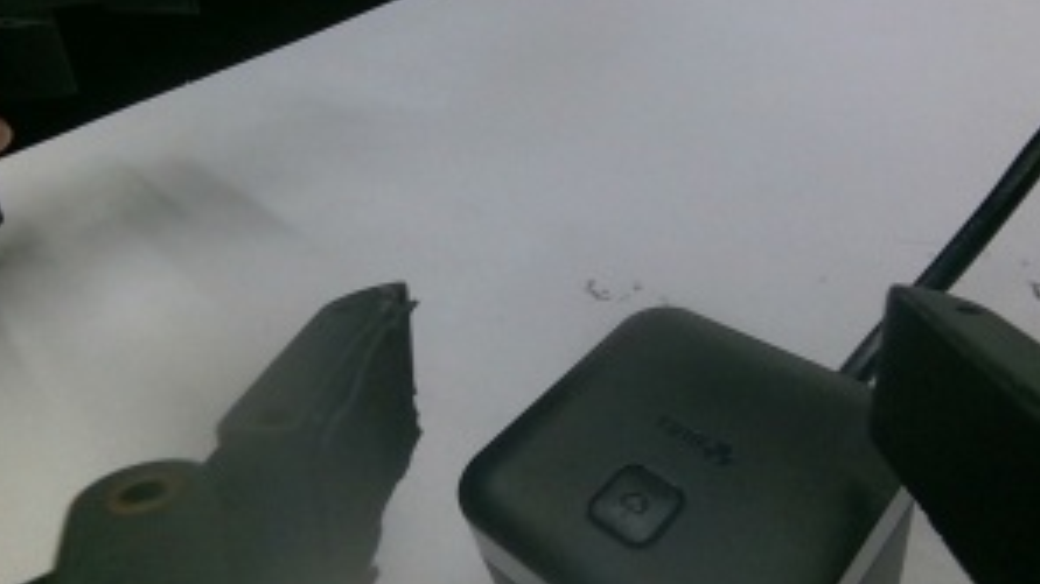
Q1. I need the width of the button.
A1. 0.010 m

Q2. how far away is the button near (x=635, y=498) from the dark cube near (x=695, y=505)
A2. 0.009 m

